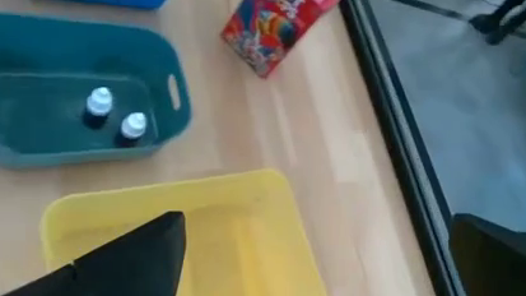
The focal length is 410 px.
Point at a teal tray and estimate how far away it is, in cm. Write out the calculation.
Pixel: (32, 61)
Opposite edges: (71, 22), (71, 162)
Size in pixels = 162 - 22 = 140 px
Actual size ≈ 11.0 cm
Depth = focal length * actual size / size in pixels = 410 * 11.0 / 140 = 32.2 cm
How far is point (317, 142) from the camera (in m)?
0.484
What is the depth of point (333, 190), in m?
0.466
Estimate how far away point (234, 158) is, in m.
0.415
